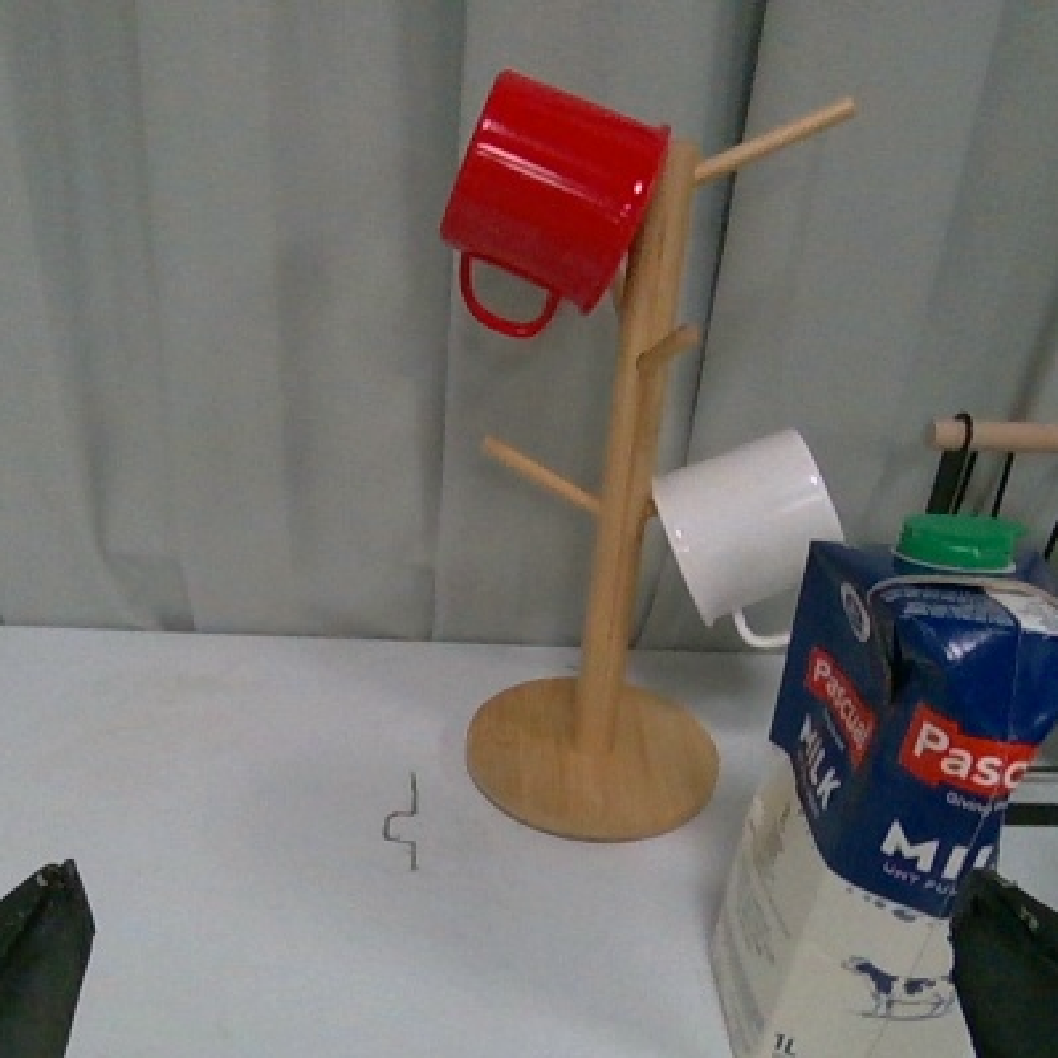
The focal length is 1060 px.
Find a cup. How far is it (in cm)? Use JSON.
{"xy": [552, 186], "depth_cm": 37.0}
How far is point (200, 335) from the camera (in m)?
0.514
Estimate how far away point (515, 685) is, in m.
0.571
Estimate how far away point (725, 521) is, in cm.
44.1
